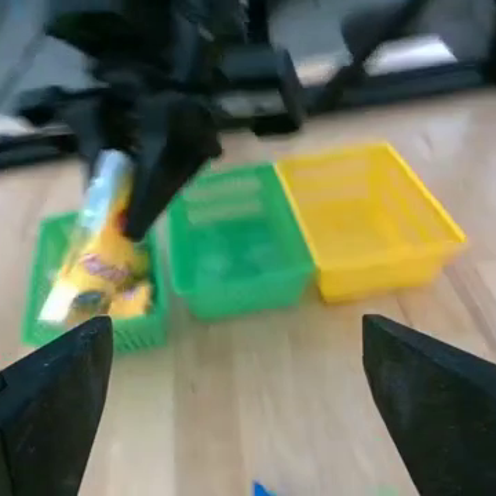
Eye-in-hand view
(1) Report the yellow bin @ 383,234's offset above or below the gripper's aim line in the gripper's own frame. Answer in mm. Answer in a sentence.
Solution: The gripper's vertical error to the yellow bin @ 383,234, expressed in its own frame, is 75 mm down.
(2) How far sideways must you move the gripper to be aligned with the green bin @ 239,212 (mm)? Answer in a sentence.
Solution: Laterally, the green bin @ 239,212 lies away from the gripper tips by 38 mm right.
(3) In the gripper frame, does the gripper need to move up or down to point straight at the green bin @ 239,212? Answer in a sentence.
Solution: To aim directly at the green bin @ 239,212, the end effector must shift, in its own frame, down.
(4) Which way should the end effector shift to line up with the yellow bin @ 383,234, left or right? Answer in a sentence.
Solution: With the gripper as reference, the yellow bin @ 383,234 sits to the right.
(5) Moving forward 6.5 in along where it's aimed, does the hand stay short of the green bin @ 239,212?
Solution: yes
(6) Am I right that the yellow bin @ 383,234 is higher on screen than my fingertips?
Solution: Yes.
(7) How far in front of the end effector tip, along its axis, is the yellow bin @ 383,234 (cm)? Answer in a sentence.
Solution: In the pointing direction, the distance still to close between the jaws and the yellow bin @ 383,234 is 31.2 cm.
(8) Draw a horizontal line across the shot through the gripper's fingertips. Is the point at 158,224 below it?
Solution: No.
